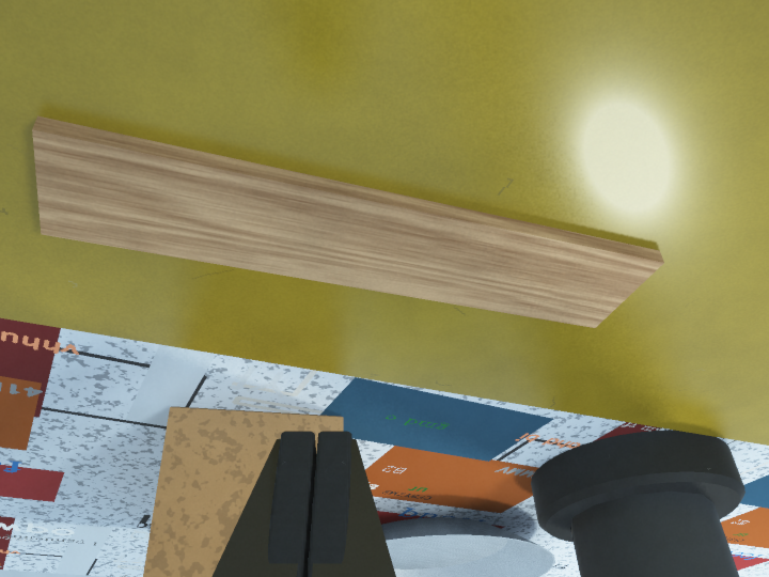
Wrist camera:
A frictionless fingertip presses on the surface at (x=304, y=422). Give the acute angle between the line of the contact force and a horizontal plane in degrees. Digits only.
0
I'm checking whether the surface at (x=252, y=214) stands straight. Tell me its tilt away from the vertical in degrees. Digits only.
90
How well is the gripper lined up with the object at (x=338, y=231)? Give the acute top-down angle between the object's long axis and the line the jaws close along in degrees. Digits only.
18
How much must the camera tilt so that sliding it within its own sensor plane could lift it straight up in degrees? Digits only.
37
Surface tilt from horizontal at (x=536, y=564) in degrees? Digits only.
34
